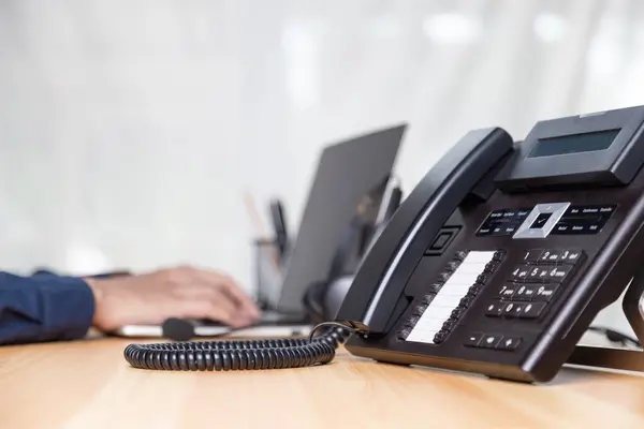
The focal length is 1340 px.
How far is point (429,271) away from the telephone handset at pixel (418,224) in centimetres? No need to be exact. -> 4 cm.
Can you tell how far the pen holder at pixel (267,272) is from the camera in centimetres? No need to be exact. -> 194 cm.
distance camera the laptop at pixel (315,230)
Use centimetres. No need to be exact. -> 156 cm.
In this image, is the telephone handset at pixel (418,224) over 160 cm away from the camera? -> No.
